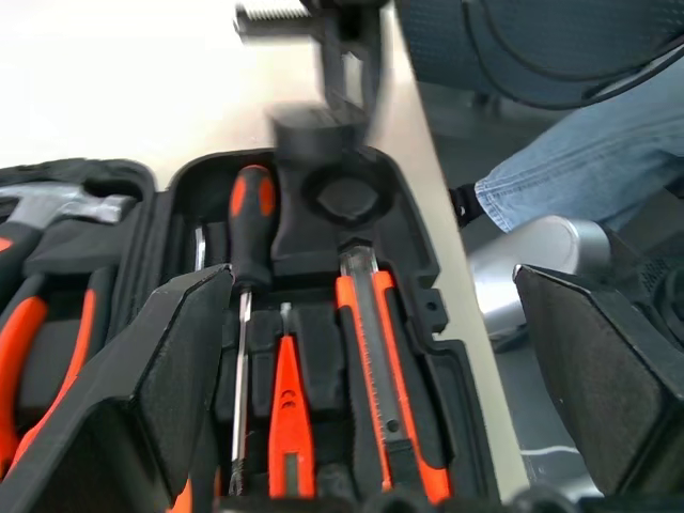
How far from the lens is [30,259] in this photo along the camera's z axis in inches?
8.54

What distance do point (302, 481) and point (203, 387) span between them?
9.9cm

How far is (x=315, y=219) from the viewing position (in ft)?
0.77

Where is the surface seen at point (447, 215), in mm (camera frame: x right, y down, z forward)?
(65, -27, 265)

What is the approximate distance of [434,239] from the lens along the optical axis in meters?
0.25

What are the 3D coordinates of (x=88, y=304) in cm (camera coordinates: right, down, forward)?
(-11.9, 2.2, 19.7)

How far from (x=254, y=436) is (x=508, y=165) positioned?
20.25 inches

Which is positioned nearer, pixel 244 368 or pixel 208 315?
pixel 208 315

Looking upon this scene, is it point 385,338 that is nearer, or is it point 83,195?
point 385,338

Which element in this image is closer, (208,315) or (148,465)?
(148,465)

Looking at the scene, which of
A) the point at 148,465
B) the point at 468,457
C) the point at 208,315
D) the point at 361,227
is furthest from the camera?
the point at 361,227

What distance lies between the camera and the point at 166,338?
0.07 m

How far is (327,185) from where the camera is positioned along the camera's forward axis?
25.8 cm

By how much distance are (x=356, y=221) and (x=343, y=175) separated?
0.04 metres

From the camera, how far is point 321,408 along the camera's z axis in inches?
7.13

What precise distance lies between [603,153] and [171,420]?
541 millimetres

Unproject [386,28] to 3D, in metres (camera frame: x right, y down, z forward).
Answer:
(0.023, -0.119, 0.218)

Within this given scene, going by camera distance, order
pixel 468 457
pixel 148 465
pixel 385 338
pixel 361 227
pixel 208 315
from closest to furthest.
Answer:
pixel 148 465 < pixel 208 315 < pixel 468 457 < pixel 385 338 < pixel 361 227

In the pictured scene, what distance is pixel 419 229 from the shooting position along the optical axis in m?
0.23

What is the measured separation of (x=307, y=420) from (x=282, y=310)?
0.05 meters

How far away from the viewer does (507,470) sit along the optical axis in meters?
0.18

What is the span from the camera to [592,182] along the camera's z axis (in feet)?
1.59

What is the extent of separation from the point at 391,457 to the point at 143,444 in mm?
125
